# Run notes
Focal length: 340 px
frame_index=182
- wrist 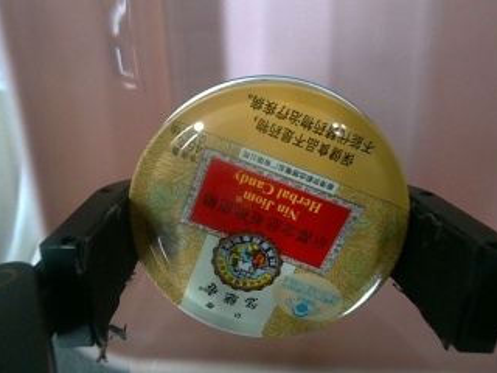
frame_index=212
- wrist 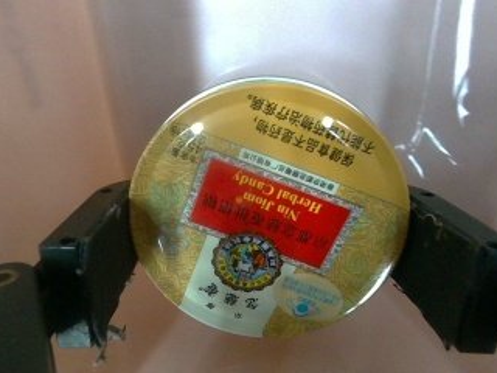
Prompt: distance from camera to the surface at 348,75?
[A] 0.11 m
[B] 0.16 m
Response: [A]

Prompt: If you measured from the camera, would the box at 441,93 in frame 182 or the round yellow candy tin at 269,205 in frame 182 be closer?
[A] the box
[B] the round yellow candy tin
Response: [B]

